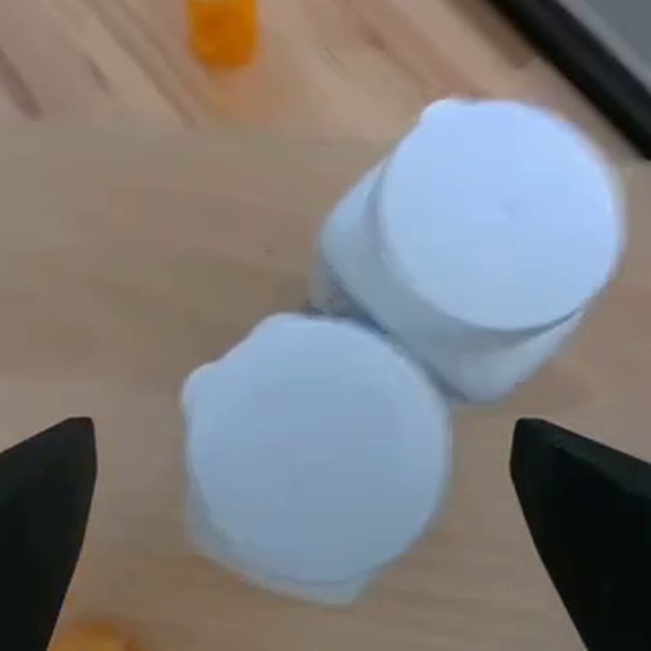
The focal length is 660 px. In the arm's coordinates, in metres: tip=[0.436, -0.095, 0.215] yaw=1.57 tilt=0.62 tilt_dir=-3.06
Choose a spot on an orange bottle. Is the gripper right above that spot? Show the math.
Orange bottle: pixel (218, 15)
Where the gripper would land: (313, 440)
Offset right in the picture: about -0.036 m
Offset up in the picture: about 0.225 m
Picture right, in the arm's axes = (cos(yaw), sin(yaw)) = (cos(1.57), sin(1.57)) = (0.001, 1.000)
Picture up, in the arm's axes = (-sin(yaw), cos(yaw)) = (-1.000, 0.001)
Move = offset right * picture right + offset up * picture up = -0.036 * (0.001, 1.000) + 0.225 * (-1.000, 0.001) = (-0.225, -0.036) m
Target = tip + move = (0.436, -0.095) + (-0.225, -0.036) = (0.211, -0.131) m
Distance to move = sqrt((-0.225)^2 + (-0.036)^2) = 0.228 m
Lined up (within 0.02 m)? 0.228 >= 0.02, so no
